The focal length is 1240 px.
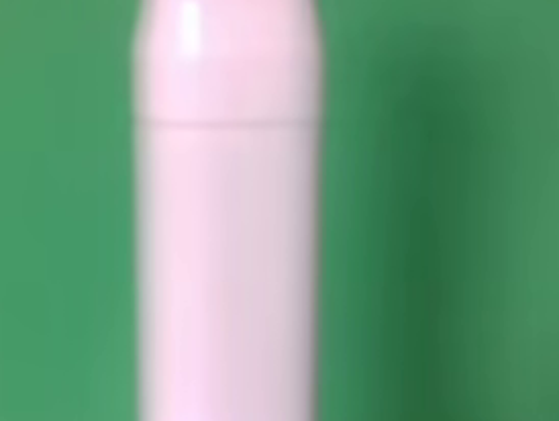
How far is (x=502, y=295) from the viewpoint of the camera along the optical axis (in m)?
0.236

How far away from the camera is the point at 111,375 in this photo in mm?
228

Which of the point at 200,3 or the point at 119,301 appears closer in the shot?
the point at 200,3

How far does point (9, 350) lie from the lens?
0.224m

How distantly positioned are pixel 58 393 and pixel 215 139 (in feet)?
0.443

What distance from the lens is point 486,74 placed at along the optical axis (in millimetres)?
227

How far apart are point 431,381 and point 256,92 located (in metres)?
0.143

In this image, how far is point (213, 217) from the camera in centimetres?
10.4

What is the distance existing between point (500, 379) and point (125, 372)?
0.233ft

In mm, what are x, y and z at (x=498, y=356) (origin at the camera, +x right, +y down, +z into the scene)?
(41, 28, 238)

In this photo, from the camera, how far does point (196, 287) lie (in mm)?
104

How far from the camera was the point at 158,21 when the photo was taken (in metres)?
0.104

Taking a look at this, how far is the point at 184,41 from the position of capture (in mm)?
103

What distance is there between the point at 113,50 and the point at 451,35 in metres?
0.060

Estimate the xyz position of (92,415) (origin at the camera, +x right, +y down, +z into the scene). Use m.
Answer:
(-0.035, 0.038, 0.229)

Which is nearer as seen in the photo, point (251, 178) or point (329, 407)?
point (251, 178)

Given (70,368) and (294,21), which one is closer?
(294,21)

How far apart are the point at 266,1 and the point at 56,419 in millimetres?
143

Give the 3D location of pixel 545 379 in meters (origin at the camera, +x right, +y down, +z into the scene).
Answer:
(0.050, 0.032, 0.240)

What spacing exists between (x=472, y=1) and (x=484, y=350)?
65 mm

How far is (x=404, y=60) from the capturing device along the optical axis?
0.737 ft
